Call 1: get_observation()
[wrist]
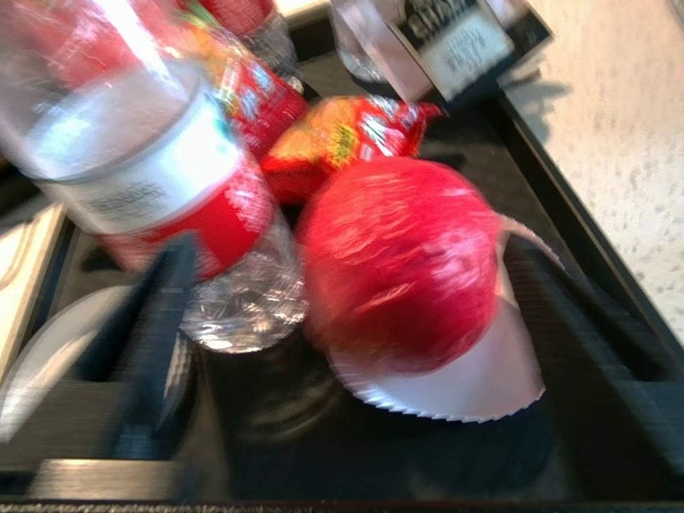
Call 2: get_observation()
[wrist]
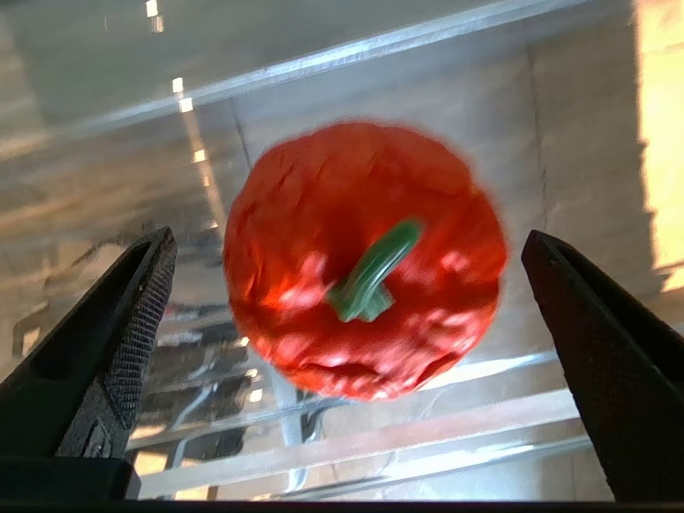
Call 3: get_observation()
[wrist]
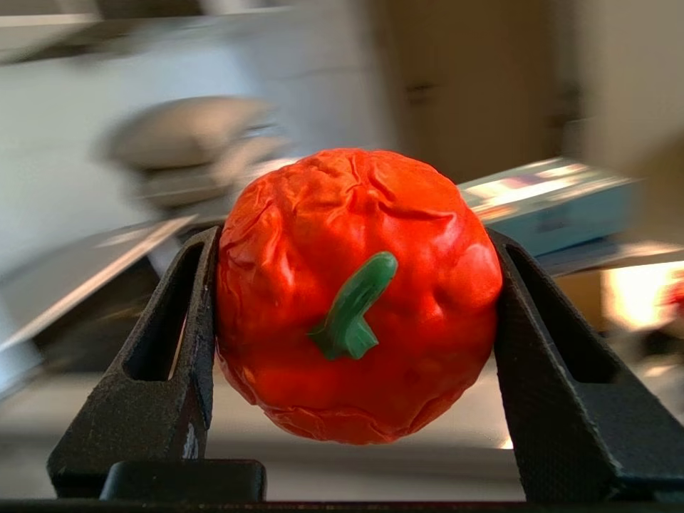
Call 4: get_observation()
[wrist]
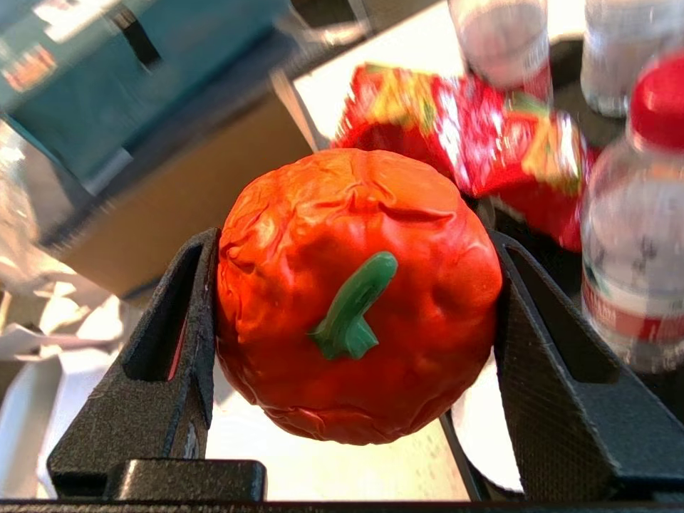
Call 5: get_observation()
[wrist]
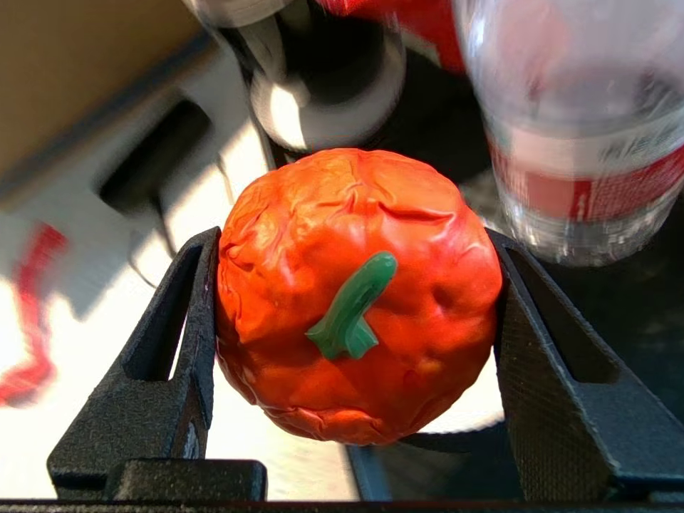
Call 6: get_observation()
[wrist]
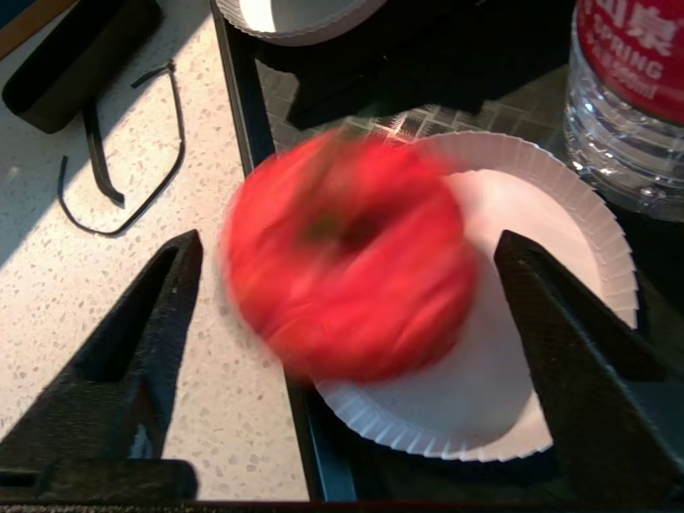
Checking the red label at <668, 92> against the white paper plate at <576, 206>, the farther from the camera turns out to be the white paper plate.
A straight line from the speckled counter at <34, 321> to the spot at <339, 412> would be 20 centimeters long.
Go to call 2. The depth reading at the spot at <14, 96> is 21 centimeters.
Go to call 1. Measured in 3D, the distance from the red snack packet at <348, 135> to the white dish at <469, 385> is 14 centimeters.
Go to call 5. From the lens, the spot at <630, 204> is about 16 centimeters away.
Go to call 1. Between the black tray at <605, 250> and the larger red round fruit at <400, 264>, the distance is 12 centimeters.
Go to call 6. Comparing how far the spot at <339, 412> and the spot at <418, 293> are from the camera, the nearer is the spot at <418, 293>.
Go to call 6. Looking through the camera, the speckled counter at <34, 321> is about 26 centimeters away.
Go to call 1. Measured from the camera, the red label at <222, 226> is 16 centimeters away.
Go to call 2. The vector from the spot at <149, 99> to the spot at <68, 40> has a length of 4 centimeters.
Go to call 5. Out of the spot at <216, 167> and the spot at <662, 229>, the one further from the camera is the spot at <216, 167>.
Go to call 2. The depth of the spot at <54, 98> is 21 centimeters.
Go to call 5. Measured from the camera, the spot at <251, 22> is 27 centimeters away.
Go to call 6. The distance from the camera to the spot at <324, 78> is 23 centimeters.
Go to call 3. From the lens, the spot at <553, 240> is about 72 centimeters away.
